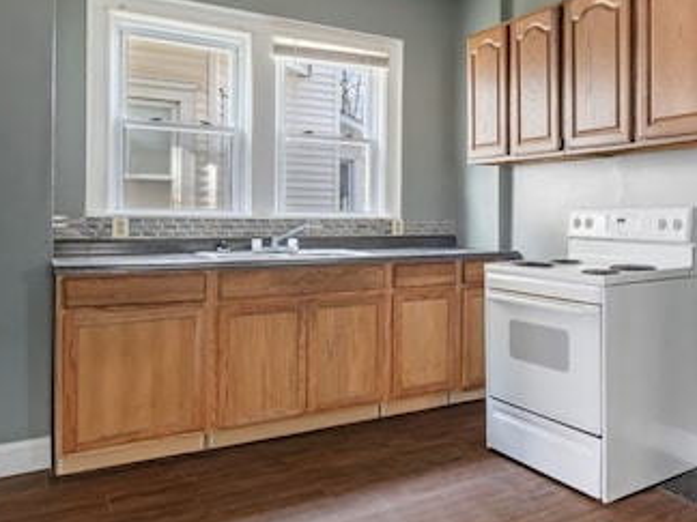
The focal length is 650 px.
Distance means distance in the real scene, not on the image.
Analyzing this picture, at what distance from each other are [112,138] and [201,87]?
1.90ft

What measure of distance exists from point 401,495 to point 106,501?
1122 millimetres

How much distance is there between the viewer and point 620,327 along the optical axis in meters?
2.40

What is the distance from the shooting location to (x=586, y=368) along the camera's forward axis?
2.45 metres

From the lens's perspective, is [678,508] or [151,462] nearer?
[678,508]

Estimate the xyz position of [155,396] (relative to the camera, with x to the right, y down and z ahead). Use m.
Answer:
(-0.81, 0.58, 3.06)

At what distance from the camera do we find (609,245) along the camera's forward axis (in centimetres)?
305

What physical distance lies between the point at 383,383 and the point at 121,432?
4.11ft

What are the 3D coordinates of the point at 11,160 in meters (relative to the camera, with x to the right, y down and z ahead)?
(-1.38, -0.43, 3.01)

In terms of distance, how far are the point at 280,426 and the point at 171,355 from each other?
669 millimetres

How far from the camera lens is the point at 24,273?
3.06m

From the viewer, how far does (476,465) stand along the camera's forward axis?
114 inches

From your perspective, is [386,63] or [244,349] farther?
[386,63]

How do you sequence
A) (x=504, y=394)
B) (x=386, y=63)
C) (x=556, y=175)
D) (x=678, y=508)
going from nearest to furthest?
(x=678, y=508), (x=504, y=394), (x=556, y=175), (x=386, y=63)

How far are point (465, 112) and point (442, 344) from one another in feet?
5.40

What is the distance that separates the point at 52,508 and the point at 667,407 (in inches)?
95.3

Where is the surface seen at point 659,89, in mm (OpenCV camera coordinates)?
(1284, -712, 2497)

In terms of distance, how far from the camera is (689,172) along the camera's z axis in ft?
8.94

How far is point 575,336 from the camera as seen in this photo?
8.21 ft

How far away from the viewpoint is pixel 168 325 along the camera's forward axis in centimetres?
305

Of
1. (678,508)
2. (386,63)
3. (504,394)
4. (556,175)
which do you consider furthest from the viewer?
(386,63)

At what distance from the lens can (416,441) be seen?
3240mm
